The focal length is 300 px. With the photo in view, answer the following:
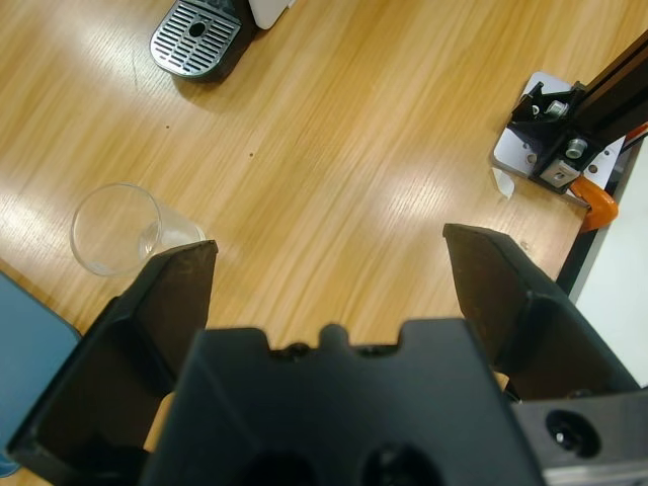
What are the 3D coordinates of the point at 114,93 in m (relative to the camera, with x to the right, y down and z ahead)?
(-0.241, -0.189, 0.332)

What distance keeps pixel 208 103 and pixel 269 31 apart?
0.107 metres

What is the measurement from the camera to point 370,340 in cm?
28.9

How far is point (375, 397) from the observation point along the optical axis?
46mm

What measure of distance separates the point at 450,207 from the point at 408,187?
45 mm

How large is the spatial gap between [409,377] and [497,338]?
51mm

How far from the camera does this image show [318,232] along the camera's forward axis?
0.996ft

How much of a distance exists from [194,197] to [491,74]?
33.8 cm

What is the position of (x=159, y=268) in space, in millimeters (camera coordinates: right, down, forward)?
(-50, 2, 87)

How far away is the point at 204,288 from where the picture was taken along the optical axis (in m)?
0.110

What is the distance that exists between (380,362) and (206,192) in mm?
310

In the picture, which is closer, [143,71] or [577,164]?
[577,164]

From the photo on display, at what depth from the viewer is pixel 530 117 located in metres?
0.286

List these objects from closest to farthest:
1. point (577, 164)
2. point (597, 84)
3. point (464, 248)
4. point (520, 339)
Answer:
1. point (520, 339)
2. point (464, 248)
3. point (597, 84)
4. point (577, 164)

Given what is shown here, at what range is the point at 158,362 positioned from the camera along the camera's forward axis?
8.2 centimetres

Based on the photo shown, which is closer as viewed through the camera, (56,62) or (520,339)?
(520,339)

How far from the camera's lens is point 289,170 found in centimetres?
31.3

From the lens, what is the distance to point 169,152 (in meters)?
0.321

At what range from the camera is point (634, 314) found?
0.280 metres

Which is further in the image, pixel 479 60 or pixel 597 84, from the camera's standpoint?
pixel 479 60

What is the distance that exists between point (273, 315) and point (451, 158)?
0.784 feet

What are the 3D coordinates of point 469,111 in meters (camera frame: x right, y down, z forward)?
(0.144, -0.157, 0.312)

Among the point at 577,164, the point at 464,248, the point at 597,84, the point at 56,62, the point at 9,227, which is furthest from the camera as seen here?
the point at 56,62
